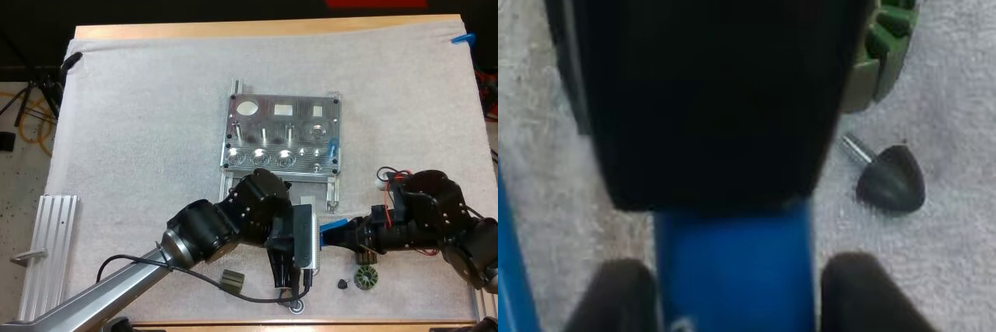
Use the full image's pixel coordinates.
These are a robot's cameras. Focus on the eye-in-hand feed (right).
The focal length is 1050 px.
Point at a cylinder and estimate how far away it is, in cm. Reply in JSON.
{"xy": [732, 276], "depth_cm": 9.3}
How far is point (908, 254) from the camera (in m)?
0.299
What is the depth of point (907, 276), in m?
0.297
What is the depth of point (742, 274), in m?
0.093
